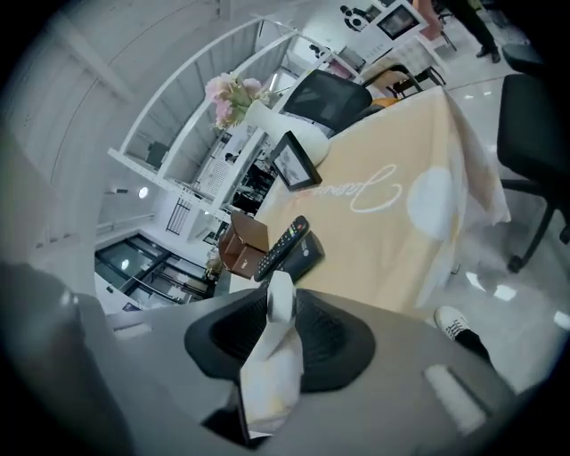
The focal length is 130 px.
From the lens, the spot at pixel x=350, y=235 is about 13.6 centimetres away.
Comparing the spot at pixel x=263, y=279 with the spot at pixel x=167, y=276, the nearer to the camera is the spot at pixel x=263, y=279.
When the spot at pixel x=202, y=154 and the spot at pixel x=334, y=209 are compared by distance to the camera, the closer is the spot at pixel x=334, y=209.
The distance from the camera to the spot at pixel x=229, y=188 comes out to 80.3 centimetres.
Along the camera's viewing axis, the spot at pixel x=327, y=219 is 18.5 centimetres out.
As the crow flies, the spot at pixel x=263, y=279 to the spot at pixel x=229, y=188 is 71.2 centimetres.
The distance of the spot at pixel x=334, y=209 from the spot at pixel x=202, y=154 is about 140.4 centimetres.
